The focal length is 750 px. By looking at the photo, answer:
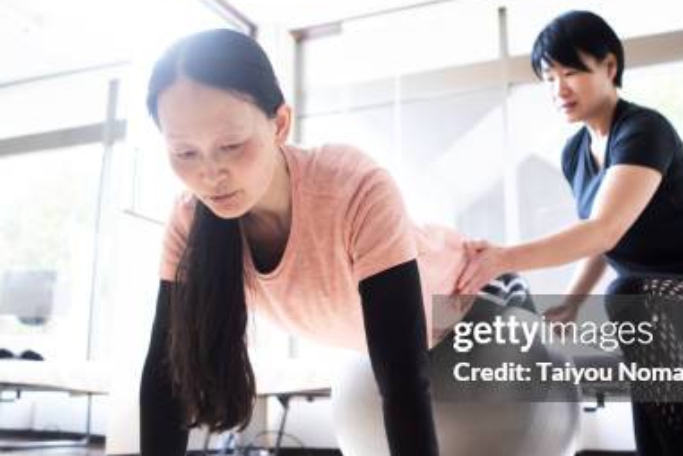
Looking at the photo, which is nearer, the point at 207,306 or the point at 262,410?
the point at 207,306

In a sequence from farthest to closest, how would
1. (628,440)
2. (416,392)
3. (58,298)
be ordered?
(628,440), (58,298), (416,392)

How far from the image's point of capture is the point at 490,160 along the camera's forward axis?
4536 millimetres

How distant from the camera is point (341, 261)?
3.89 ft

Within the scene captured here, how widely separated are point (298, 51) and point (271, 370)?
244 centimetres

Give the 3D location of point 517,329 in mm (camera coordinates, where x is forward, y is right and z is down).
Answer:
(1809, 423, 244)

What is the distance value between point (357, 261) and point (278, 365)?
277 centimetres

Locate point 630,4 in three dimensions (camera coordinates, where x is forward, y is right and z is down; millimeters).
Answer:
(4383, 1681, -1300)

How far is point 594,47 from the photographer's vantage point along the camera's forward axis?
1.70 m

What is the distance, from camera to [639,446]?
1.67 metres

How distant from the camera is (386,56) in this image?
4.94 meters

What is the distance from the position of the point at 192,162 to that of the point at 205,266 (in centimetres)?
22

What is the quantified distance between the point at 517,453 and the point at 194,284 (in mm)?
992

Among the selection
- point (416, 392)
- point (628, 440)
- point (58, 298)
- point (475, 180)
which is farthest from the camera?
point (475, 180)

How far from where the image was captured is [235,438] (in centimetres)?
432

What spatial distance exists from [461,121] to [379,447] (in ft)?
10.3

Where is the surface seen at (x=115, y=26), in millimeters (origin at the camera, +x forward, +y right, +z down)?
(3704, -1121, -1000)

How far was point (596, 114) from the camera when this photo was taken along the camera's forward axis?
177 centimetres

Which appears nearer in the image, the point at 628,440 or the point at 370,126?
the point at 628,440

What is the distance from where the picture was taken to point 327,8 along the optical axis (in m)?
4.84

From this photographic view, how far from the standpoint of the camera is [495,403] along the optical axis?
176 centimetres

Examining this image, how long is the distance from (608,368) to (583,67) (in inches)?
62.9

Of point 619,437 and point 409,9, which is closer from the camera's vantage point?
point 619,437
